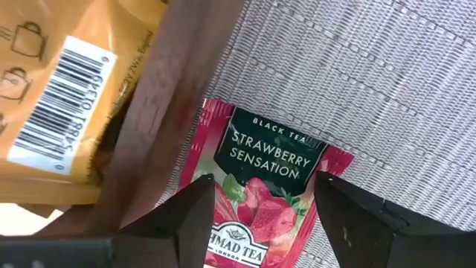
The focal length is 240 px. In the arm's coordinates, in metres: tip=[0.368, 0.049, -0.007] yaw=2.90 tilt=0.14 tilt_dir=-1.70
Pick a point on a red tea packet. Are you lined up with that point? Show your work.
Red tea packet: at (262, 158)
Spot straight below the gripper: (262, 178)
Offset right in the image ≈ -0.001 m
Offset up in the image ≈ 0.011 m
Image right, in the arm's axes = (cos(yaw), sin(yaw)) = (cos(2.90), sin(2.90)) = (-0.971, 0.239)
Image up, in the arm's axes = (-sin(yaw), cos(yaw)) = (-0.239, -0.971)
Move = offset right · image right + offset up · image up = -0.001 · (-0.971, 0.239) + 0.011 · (-0.239, -0.971) = (-0.002, -0.011) m
Goal = tip + move = (0.368, 0.049) + (-0.002, -0.011) = (0.366, 0.038) m
Length of the move = √((-0.002)² + (-0.011)²) = 0.011 m
Lined up (within 0.02 m)? 0.011 < 0.02, so yes
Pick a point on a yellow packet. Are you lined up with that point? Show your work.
Yellow packet: at (75, 42)
Spot straight below the gripper: (262, 178)
Offset right in the image ≈ -0.044 m
Offset up in the image ≈ 0.051 m
Image right, in the arm's axes = (cos(yaw), sin(yaw)) = (cos(2.90), sin(2.90)) = (-0.971, 0.239)
Image up, in the arm's axes = (-sin(yaw), cos(yaw)) = (-0.239, -0.971)
Move = offset right · image right + offset up · image up = -0.044 · (-0.971, 0.239) + 0.051 · (-0.239, -0.971) = (0.031, -0.060) m
Goal = tip + move = (0.368, 0.049) + (0.031, -0.060) = (0.399, -0.011) m
Length of the move = √(0.031² + (-0.060)²) = 0.068 m
Lined up (within 0.02 m)? 0.068 ≥ 0.02, so no
